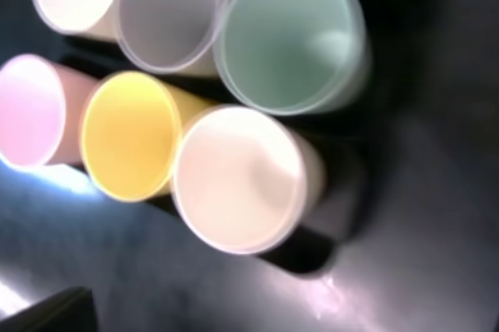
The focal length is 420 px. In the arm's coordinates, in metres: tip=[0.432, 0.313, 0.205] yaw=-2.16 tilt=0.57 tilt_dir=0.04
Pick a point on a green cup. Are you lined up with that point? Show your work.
Green cup: at (290, 33)
Where the gripper would land: (398, 210)
Gap right in the picture ≈ -0.055 m
Gap up in the picture ≈ 0.102 m
Picture right, in the arm's axes = (cos(yaw), sin(yaw)) = (cos(-2.16), sin(-2.16)) = (-0.556, -0.831)
Picture up, in the arm's axes = (-sin(yaw), cos(yaw)) = (0.831, -0.556)
Move = gap right × picture right + gap up × picture up = -0.055 × (-0.556, -0.831) + 0.102 × (0.831, -0.556) = (0.115, -0.011) m
Target = tip + move = (0.432, 0.313) + (0.115, -0.011) = (0.547, 0.302) m
Length of the move = √(0.115² + (-0.011)²) = 0.116 m
Lined up (within 0.02 m)? 0.116 ≥ 0.02, so no
